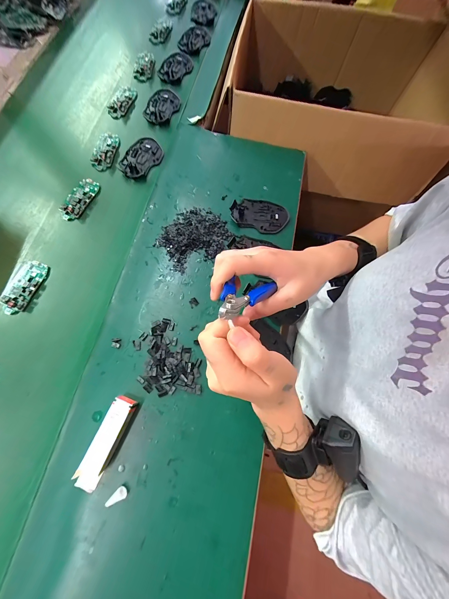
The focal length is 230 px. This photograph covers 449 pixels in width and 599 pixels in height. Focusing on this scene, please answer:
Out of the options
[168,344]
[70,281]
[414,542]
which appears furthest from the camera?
[70,281]

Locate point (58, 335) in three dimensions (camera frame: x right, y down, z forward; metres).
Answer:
(-0.286, 0.062, 0.395)

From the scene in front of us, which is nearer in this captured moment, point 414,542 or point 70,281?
point 414,542

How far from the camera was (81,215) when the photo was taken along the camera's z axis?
454mm

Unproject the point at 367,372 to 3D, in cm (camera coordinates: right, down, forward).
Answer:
(14.8, 7.6, 23.8)

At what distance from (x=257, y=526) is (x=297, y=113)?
1467 mm

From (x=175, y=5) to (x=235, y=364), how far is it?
101.3cm

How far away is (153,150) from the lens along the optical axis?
19.99 inches

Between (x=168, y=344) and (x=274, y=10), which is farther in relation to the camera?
(x=274, y=10)

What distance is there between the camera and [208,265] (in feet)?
1.411

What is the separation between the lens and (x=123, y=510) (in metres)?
0.312

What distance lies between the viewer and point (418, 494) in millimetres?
182

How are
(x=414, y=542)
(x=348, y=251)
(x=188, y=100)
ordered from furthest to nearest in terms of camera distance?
1. (x=188, y=100)
2. (x=348, y=251)
3. (x=414, y=542)

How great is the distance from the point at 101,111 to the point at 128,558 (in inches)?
32.60

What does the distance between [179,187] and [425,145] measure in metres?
0.534

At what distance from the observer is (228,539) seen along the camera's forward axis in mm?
308

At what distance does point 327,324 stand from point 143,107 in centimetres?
63.5

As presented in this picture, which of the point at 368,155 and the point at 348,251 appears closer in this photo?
the point at 348,251

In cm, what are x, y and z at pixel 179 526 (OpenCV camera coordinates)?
(-6.2, 30.9, 31.3)

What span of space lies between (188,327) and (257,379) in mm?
226

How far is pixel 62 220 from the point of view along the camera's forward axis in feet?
1.469

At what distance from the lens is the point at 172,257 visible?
0.427 m

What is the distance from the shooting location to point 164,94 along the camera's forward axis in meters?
0.556
